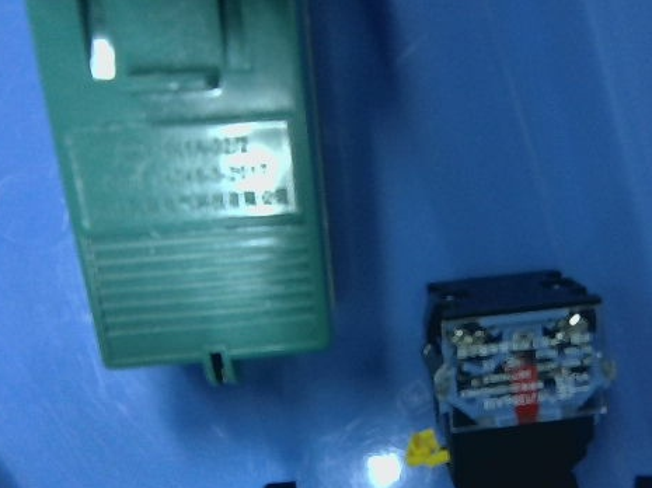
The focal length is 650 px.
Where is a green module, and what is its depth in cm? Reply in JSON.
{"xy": [191, 212], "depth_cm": 11.5}
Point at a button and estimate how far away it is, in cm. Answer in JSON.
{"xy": [522, 394], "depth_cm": 13.4}
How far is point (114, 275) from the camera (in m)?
0.12
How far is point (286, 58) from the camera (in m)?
0.11
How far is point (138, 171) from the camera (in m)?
0.11
